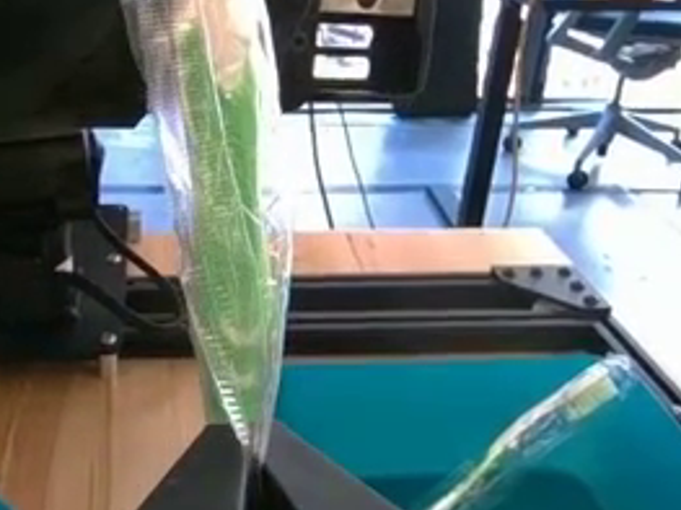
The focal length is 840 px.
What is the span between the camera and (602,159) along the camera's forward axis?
3.512m

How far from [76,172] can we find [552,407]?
28.1 centimetres

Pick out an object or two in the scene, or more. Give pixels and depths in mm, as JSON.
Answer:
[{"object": "teal bin", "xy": [570, 493], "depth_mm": 456}]

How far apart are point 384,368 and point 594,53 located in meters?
2.987

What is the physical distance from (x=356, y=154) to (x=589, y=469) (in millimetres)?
2886

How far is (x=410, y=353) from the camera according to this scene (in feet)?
1.851

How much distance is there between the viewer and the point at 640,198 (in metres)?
3.261

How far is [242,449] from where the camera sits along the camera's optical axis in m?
0.093

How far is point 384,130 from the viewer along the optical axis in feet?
11.704

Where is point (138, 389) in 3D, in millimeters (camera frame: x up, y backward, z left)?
(-81, -490, 121)

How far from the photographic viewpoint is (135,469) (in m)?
0.427

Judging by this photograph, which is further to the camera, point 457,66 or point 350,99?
point 457,66

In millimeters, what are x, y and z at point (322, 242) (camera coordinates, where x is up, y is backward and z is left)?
(10, -680, 17)

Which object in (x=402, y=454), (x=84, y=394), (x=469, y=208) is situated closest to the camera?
(x=402, y=454)

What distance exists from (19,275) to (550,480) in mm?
321

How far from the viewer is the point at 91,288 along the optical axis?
1.647 ft

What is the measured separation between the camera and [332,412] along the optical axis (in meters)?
0.426

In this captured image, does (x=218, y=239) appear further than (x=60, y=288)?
No
